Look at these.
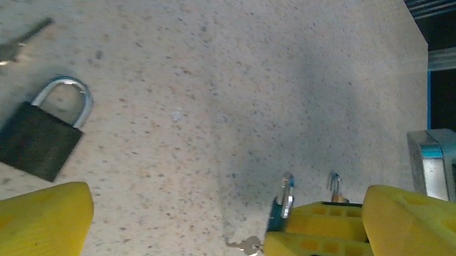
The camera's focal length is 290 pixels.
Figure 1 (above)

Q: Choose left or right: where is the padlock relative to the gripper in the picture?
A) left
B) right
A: A
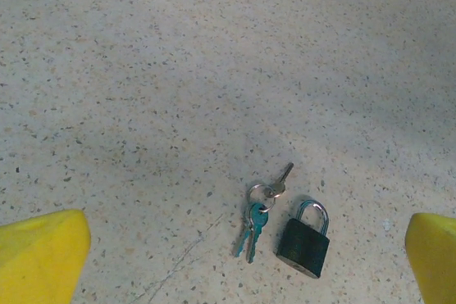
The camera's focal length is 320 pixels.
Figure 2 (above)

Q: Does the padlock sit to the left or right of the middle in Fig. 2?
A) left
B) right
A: B
